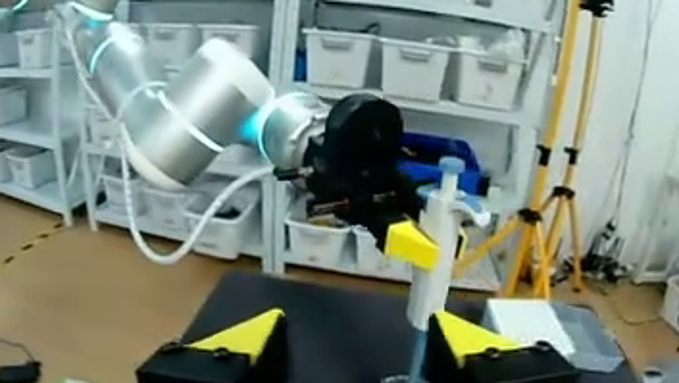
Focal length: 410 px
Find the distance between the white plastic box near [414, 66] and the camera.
Its depth is about 157.3 centimetres.
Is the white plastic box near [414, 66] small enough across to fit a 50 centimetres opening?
yep
